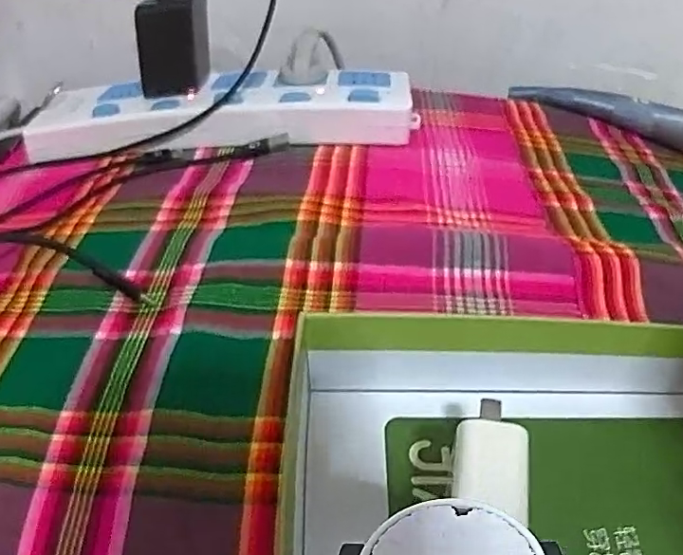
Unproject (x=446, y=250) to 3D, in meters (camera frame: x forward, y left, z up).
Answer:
(0.254, -0.045, 0.012)

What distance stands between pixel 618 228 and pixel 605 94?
0.552 feet

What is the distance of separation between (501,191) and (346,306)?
0.13 metres

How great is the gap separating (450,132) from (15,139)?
0.31m

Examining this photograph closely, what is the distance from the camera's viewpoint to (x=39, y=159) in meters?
0.35

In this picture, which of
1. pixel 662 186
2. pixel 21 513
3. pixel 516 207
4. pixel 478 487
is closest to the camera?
pixel 478 487

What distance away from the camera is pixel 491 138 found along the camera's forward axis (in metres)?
0.37

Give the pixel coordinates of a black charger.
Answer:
[173, 44]

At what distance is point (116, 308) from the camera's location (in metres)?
0.23

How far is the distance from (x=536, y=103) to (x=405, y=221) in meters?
0.22

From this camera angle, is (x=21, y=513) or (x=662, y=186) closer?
(x=21, y=513)

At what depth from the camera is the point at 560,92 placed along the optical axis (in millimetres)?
421

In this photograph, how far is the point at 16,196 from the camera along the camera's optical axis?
1.055 ft

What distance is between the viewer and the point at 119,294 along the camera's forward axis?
242 mm

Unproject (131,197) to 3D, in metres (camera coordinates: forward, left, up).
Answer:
(0.309, 0.116, 0.048)

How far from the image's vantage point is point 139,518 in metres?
0.16

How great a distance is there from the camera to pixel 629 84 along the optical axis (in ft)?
1.74

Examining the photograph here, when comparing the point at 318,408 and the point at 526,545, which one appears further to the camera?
the point at 318,408

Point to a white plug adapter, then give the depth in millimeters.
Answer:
[494, 458], 135 millimeters

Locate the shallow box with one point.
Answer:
(314, 373)
